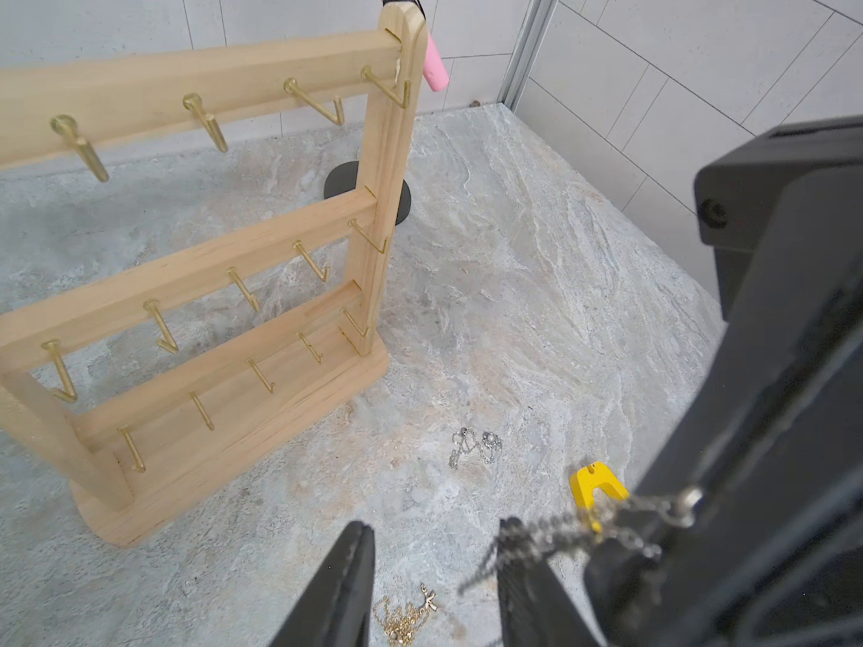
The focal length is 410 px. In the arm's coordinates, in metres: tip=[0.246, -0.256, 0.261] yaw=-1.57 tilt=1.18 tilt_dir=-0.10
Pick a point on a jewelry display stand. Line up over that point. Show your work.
Jewelry display stand: at (168, 440)
Where the gripper would land: (353, 622)
Gap right in the image ≈ -0.150 m
Gap up in the image ≈ 0.098 m
Image right, in the arm's axes = (cos(yaw), sin(yaw)) = (cos(-1.57), sin(-1.57)) = (0.001, -1.000)
Image up, in the arm's axes = (-sin(yaw), cos(yaw)) = (1.000, 0.001)
Move = gap right × image right + gap up × image up = -0.150 × (0.001, -1.000) + 0.098 × (1.000, 0.001) = (0.098, 0.150) m
New position = tip + move = (0.246, -0.256) + (0.098, 0.150) = (0.344, -0.106) m
Length of the move = √(0.098² + 0.150²) = 0.179 m
Lined up before moving (within 0.02 m)? 0.179 ≥ 0.02, so no
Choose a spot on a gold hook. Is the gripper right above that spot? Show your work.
Gold hook: at (63, 124)
Where the gripper would land: (353, 622)
Gap right in the image ≈ -0.123 m
Gap up in the image ≈ 0.099 m
Image right, in the arm's axes = (cos(yaw), sin(yaw)) = (cos(-1.57), sin(-1.57)) = (0.001, -1.000)
Image up, in the arm's axes = (-sin(yaw), cos(yaw)) = (1.000, 0.001)
Move = gap right × image right + gap up × image up = -0.123 × (0.001, -1.000) + 0.099 × (1.000, 0.001) = (0.099, 0.123) m
New position = tip + move = (0.246, -0.256) + (0.099, 0.123) = (0.345, -0.133) m
Length of the move = √(0.099² + 0.123²) = 0.158 m
Lined up (within 0.02 m)? 0.158 ≥ 0.02, so no
